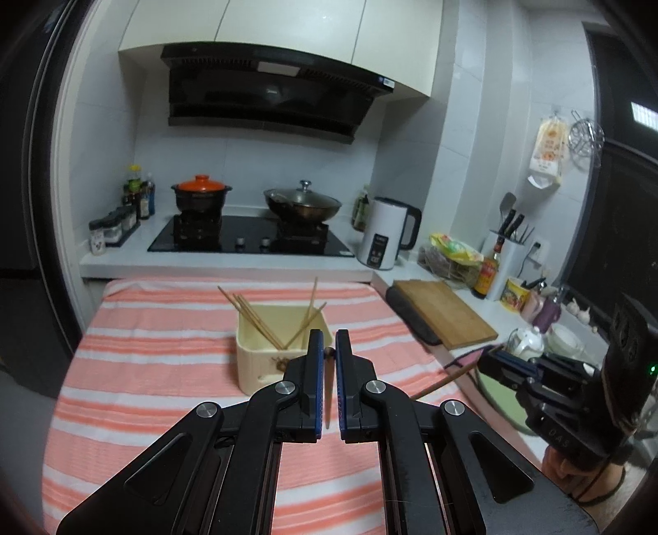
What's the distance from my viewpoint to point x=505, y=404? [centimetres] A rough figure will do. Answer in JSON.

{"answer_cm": 37}

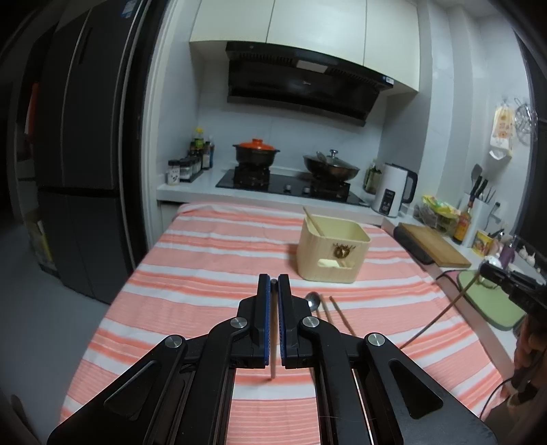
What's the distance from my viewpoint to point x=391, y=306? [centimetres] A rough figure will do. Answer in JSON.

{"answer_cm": 43}

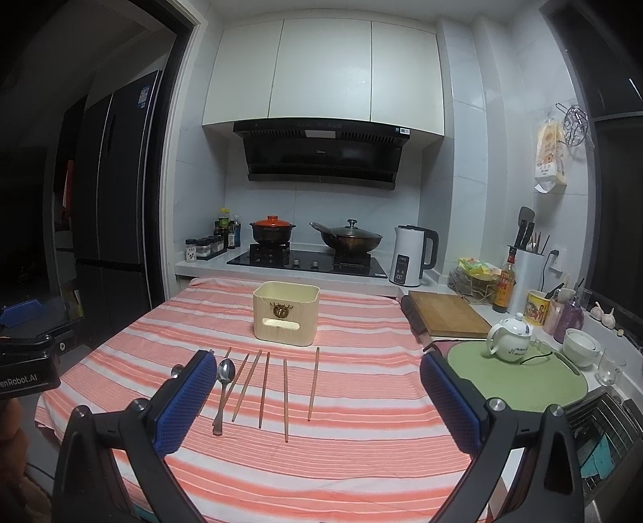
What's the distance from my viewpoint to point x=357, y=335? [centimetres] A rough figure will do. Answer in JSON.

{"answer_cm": 69}

